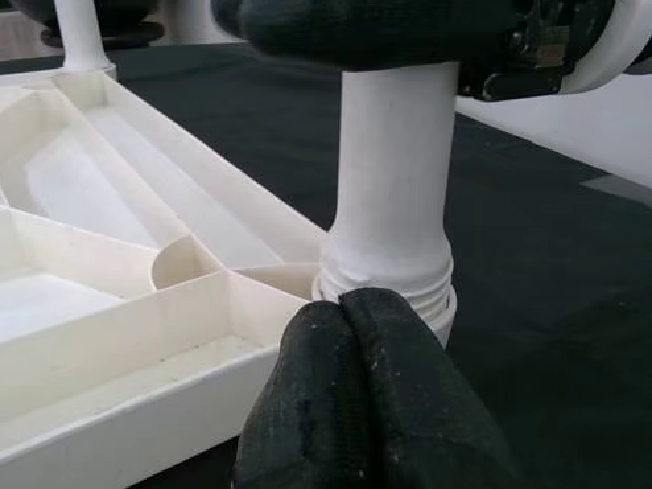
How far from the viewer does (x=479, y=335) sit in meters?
0.275

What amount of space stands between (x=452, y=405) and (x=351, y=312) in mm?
26

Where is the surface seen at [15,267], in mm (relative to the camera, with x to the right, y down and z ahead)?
(-159, 12, 270)

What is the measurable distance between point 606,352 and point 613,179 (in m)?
0.260

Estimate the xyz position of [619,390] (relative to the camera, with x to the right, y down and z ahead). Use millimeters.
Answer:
(132, 66, 244)

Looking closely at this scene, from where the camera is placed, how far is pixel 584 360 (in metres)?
0.261

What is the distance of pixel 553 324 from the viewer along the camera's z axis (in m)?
0.284

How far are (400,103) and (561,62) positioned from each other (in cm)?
4.7

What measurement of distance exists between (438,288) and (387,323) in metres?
0.126

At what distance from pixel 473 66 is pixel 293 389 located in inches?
4.76

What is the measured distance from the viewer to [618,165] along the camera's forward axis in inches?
18.97

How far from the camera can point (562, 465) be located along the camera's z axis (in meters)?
0.209

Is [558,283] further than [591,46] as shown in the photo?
Yes

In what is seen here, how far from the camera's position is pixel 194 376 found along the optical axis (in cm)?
16.8

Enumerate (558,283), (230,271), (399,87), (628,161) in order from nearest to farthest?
1. (399,87)
2. (230,271)
3. (558,283)
4. (628,161)

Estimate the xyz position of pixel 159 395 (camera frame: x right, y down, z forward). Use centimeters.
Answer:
(-5.1, 4.6, 16.2)

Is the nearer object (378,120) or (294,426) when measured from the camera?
(294,426)

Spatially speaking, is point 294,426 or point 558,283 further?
point 558,283

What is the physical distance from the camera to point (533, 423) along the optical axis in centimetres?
22.7

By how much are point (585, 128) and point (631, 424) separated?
13.69 inches

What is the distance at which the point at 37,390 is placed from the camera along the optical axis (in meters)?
0.192

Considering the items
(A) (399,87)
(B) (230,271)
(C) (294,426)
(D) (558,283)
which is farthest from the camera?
(D) (558,283)

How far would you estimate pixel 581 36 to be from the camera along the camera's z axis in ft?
0.494
